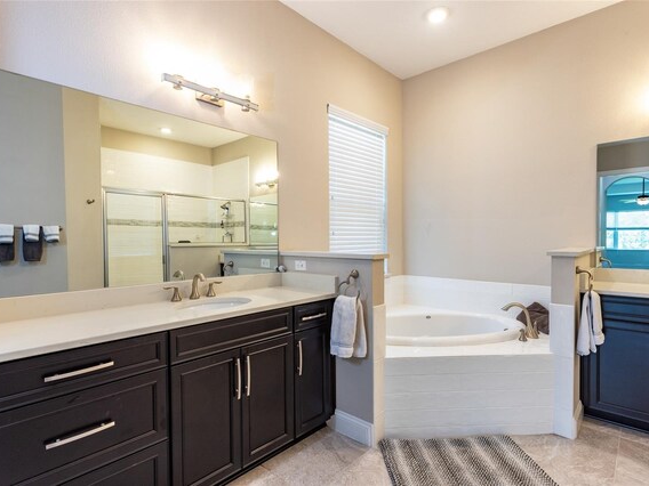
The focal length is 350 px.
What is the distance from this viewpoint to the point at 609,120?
2.62 meters

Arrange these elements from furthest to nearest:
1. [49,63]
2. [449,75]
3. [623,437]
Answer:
[449,75] → [623,437] → [49,63]

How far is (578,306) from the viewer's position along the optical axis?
221 cm

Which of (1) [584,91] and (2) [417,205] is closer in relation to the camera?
(1) [584,91]

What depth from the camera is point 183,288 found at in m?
2.14

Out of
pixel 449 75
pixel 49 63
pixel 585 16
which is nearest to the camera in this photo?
pixel 49 63

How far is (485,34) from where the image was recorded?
296 centimetres

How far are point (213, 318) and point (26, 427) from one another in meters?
0.69

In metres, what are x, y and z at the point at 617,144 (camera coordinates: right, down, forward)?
(2.25, -0.76, 2.59)

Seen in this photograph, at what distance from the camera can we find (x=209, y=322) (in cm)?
164

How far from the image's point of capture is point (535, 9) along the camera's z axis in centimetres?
265

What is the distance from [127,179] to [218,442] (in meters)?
1.42

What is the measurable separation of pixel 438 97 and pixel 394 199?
3.67 ft

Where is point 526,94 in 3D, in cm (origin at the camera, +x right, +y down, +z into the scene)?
(178, -132, 302)

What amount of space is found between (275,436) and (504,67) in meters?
3.48

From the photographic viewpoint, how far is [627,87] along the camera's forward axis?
2536 mm

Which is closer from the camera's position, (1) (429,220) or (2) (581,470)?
(2) (581,470)

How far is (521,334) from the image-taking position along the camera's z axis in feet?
8.03

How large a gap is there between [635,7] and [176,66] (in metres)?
3.26

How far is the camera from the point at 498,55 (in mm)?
3150

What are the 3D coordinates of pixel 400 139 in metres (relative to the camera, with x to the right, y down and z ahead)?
(0.84, -1.14, 3.82)

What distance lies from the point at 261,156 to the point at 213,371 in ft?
4.88
